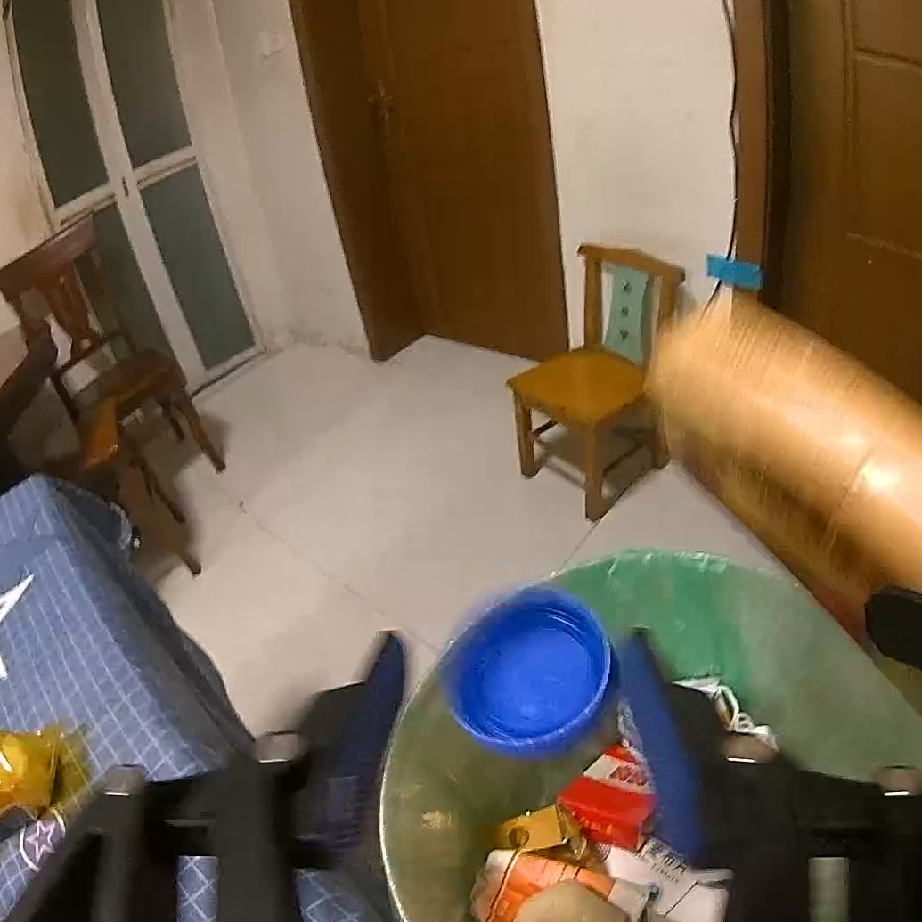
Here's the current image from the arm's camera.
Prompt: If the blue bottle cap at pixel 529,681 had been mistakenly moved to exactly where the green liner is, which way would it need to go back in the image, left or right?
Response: left

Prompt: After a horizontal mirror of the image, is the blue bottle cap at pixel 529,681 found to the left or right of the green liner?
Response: right

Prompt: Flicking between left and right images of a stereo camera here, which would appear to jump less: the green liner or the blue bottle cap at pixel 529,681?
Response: the green liner

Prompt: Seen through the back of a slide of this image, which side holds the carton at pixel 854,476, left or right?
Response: left

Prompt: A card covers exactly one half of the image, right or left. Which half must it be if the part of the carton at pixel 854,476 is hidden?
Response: right

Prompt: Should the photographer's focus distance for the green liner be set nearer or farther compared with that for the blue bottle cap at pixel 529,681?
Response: farther

